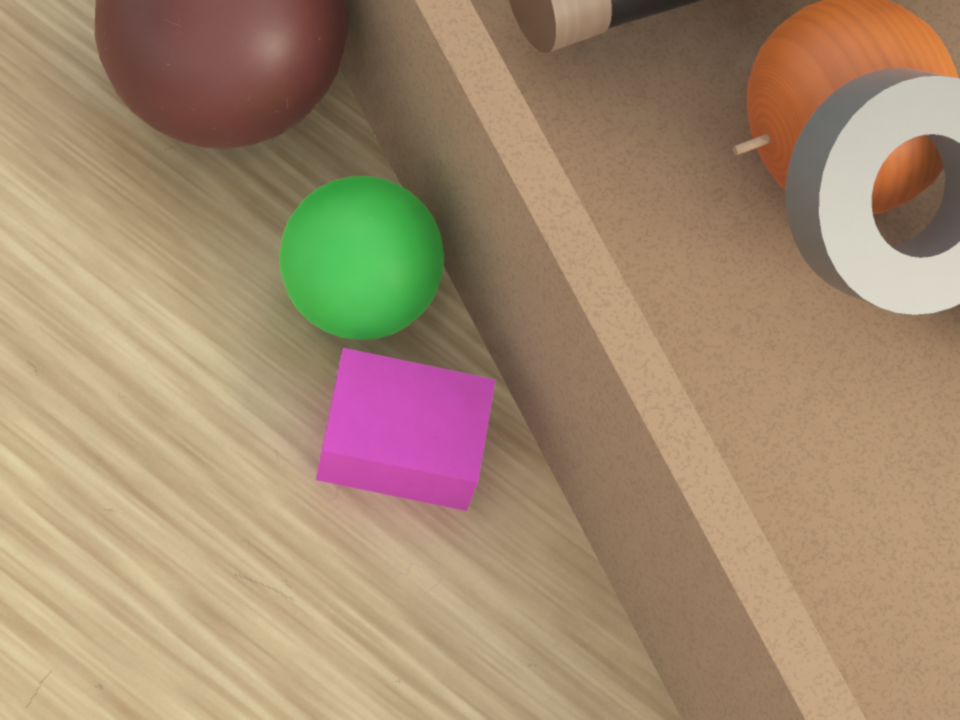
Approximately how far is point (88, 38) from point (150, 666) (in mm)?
182

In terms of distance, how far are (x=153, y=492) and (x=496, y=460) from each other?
9.0 centimetres

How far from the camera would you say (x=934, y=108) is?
680 mm

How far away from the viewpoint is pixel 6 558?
0.672m

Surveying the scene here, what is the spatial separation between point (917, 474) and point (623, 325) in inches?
4.67

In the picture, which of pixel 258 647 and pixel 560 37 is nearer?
pixel 258 647

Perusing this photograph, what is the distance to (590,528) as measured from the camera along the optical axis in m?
0.693

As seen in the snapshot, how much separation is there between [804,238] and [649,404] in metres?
0.082

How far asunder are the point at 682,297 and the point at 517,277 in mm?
71

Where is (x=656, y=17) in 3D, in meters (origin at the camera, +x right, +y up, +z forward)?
(0.050, 0.098, 0.766)

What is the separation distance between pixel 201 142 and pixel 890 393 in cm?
19.7

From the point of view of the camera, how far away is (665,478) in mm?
631

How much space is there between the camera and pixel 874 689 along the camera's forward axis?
0.689 metres

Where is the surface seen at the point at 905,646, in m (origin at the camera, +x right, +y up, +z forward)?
(0.110, -0.074, 0.695)

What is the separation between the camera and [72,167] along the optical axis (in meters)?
0.721

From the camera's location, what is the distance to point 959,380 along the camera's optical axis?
0.731 m

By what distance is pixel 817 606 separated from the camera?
0.696 meters

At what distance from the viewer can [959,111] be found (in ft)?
2.241

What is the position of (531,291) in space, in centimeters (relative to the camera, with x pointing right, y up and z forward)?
(1.3, 1.7, 66.9)
